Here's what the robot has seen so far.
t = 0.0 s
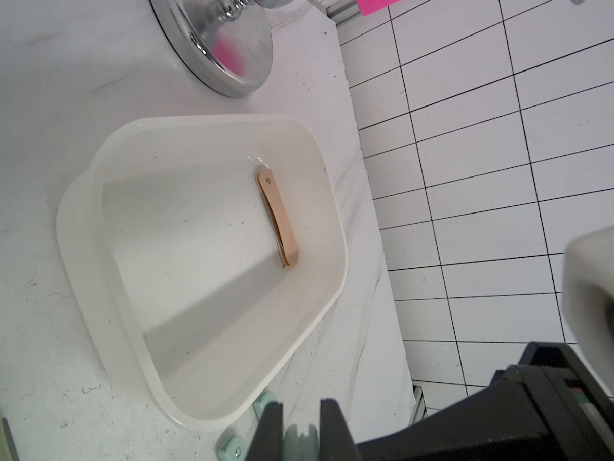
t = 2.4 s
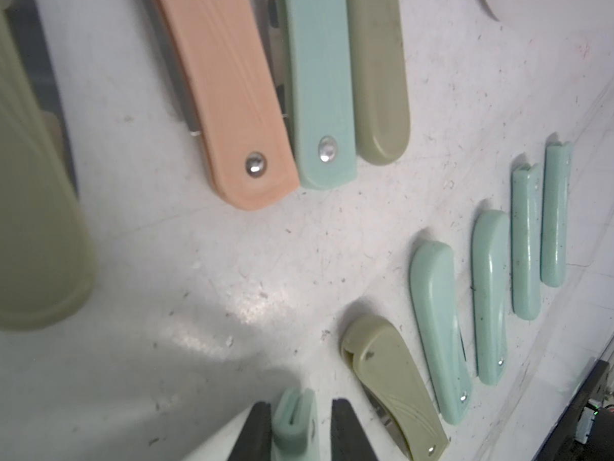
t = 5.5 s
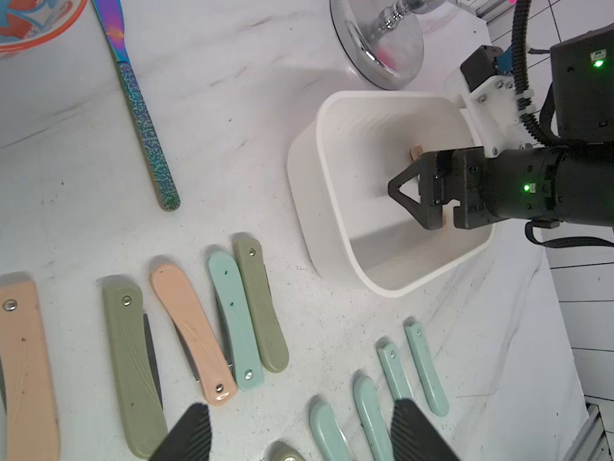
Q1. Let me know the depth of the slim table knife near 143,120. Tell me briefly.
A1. 23.6 centimetres, roughly.

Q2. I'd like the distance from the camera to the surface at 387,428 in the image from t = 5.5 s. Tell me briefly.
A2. Close to 32.3 centimetres.

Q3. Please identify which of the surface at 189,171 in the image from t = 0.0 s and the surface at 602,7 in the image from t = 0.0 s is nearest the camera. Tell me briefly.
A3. The surface at 189,171 in the image from t = 0.0 s.

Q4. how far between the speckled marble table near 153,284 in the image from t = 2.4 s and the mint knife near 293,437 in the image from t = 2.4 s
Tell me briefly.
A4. Somewhere around 5.6 centimetres.

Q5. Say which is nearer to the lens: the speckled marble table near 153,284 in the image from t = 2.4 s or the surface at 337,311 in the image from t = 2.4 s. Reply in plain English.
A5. Looks like the speckled marble table near 153,284 in the image from t = 2.4 s.

